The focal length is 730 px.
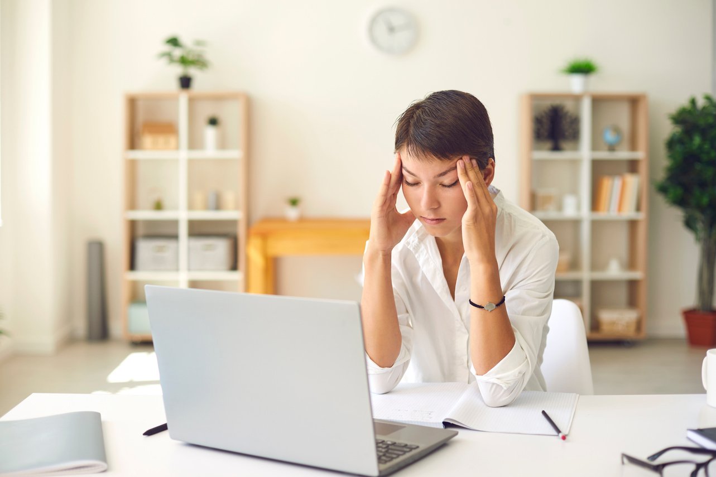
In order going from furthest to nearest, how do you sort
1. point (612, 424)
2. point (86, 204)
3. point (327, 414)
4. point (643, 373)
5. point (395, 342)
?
point (86, 204)
point (643, 373)
point (395, 342)
point (612, 424)
point (327, 414)

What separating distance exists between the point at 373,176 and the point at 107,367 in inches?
82.0

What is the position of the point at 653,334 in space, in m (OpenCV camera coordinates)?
(2.06, 0.67, 5.11)

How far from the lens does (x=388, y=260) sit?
1571mm

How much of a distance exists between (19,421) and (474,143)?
977mm

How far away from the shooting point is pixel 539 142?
4.97 meters

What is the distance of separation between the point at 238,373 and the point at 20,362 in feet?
12.2

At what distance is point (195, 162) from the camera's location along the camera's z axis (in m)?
4.97

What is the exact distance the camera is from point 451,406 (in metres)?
1.33

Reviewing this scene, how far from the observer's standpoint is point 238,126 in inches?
194

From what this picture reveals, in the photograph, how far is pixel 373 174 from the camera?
4961 mm

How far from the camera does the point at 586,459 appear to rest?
1.08 m

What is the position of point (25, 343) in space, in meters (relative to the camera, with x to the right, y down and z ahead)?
(-2.06, 0.65, 4.53)

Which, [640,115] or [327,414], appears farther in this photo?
[640,115]

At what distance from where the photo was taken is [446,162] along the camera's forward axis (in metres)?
1.47

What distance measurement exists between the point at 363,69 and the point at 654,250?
93.9 inches

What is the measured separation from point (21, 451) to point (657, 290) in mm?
4816

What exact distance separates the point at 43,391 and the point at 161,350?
113 inches

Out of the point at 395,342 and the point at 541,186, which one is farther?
the point at 541,186

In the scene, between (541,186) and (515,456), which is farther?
(541,186)

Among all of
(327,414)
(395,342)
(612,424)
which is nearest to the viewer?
(327,414)

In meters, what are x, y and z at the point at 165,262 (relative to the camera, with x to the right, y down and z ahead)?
(-1.24, 0.15, 4.70)

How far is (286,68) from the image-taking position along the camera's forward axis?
16.1 feet
